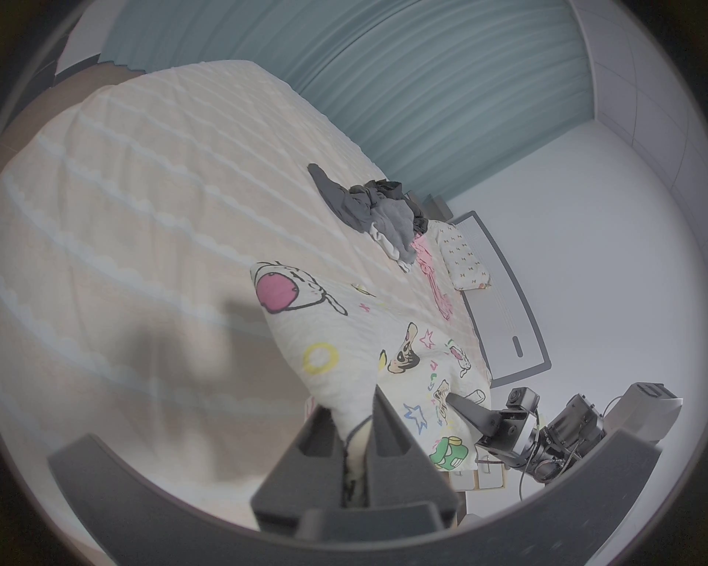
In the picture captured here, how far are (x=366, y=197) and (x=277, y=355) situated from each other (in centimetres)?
45.9

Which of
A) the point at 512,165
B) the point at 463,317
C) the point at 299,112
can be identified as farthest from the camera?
the point at 512,165

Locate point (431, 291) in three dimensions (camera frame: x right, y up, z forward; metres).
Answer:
(0.328, -0.034, 0.762)

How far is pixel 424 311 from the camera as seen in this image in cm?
57.4

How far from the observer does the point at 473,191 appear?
5.379ft

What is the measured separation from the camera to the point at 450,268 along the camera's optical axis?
4.176ft

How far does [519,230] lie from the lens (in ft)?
4.09

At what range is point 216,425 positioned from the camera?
112 millimetres

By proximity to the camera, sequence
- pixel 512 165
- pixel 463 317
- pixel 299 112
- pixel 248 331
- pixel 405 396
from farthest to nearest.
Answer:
pixel 512 165 → pixel 463 317 → pixel 299 112 → pixel 248 331 → pixel 405 396

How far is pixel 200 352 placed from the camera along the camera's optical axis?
0.13 meters

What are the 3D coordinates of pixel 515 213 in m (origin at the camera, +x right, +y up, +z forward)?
(1.423, 0.610, 1.302)

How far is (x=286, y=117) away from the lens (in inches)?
18.47

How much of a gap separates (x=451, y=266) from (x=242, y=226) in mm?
1352

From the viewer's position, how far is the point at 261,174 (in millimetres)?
287

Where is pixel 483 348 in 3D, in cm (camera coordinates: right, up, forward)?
(94.7, -47.8, 118.3)

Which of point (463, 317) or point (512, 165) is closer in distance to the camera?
point (463, 317)

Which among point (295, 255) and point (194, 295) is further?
point (295, 255)

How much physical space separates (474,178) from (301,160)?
1.94m

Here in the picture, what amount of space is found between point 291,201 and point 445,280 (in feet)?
3.30

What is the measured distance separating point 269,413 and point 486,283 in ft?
5.20

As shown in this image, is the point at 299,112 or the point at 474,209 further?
the point at 474,209

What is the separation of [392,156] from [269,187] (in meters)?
1.47

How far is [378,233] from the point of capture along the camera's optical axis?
50.7 cm
